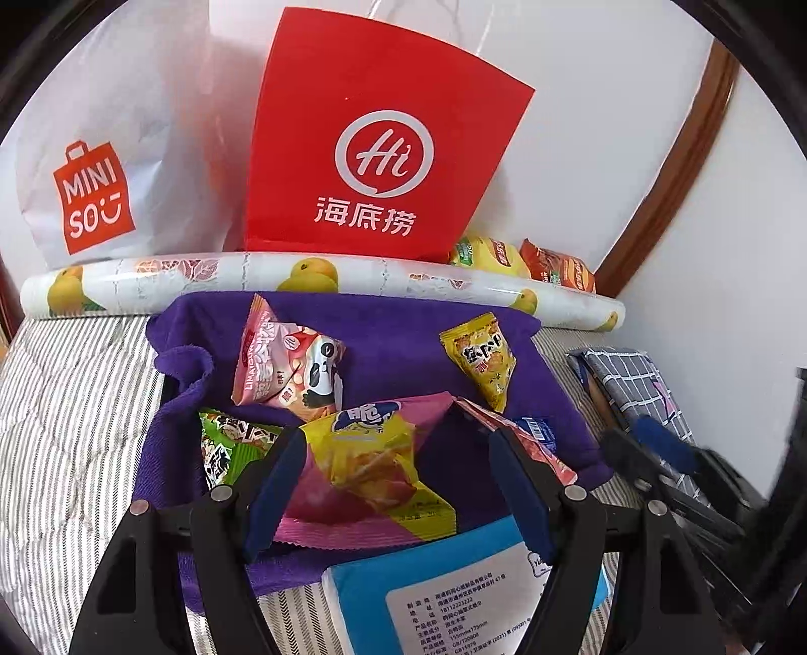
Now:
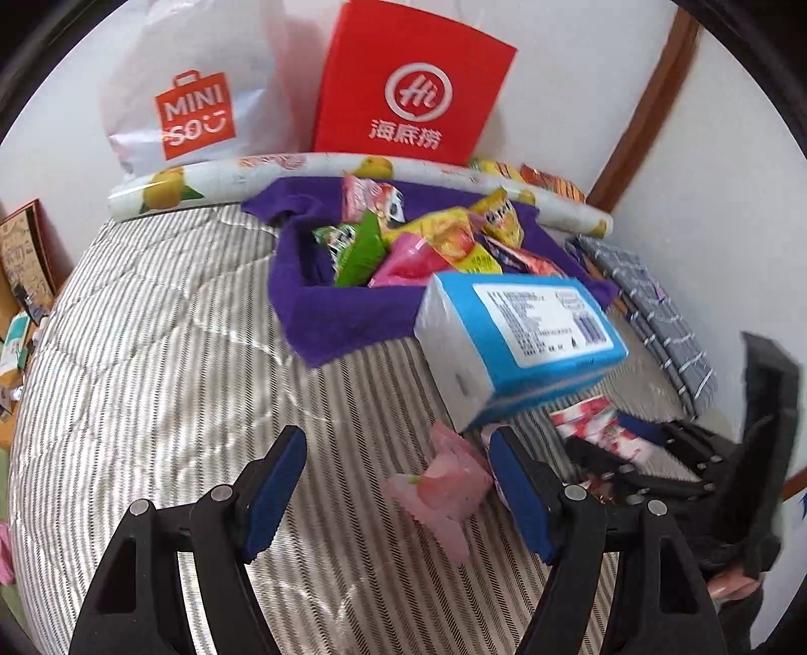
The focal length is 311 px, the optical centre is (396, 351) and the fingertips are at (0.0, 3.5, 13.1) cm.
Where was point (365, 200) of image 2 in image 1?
[272, 361]
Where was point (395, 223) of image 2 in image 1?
[315, 399]
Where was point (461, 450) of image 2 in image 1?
out of view
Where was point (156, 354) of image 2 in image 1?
[54, 548]
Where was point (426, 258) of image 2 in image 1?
[337, 505]
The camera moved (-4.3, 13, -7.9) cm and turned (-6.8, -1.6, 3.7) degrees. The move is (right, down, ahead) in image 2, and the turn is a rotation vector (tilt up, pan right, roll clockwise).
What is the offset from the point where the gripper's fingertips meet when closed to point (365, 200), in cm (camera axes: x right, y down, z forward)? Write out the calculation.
Same point in image 1: (272, 361)
Lens distortion: too large to triangulate
Estimated depth: about 26.4 cm
Right of the camera: about -2.9 cm
Down from the camera: about -14.1 cm
Offset = (right, down, depth) - fingertips = (-2.9, -14.1, 26.4) - (0.0, 3.5, 13.1) = (-2.9, -17.6, 13.3) cm
Between the fingers? no
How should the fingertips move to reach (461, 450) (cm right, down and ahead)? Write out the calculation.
Same point in image 1: out of view, so can't triangulate
Estimated depth: about 15.5 cm
Right of the camera: about 3.4 cm
Down from the camera: about 5.2 cm
Offset = (right, down, depth) - fingertips = (3.4, 5.2, 15.5) - (0.0, 3.5, 13.1) = (3.4, 1.7, 2.4) cm
Between the fingers? no
